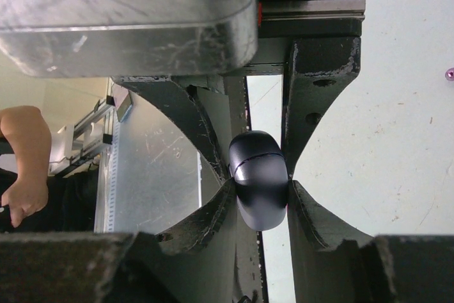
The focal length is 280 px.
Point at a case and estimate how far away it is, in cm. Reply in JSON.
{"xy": [258, 179], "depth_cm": 13.2}
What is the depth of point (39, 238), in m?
0.034
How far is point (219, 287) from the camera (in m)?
0.070
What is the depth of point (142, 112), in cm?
69.0
